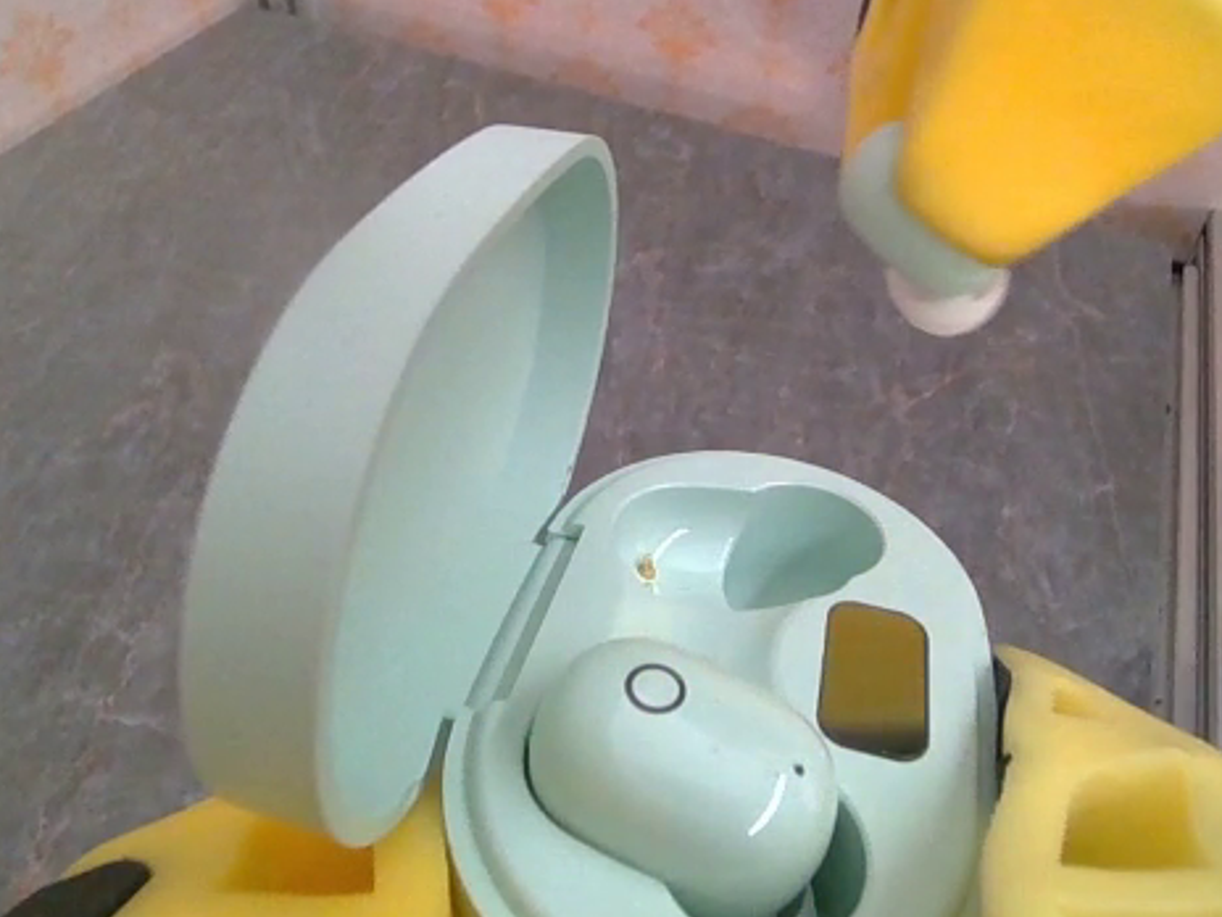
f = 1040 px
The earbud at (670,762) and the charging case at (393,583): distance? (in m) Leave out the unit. 0.025
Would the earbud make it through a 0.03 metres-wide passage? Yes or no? Yes.
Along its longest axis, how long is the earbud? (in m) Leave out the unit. 0.021
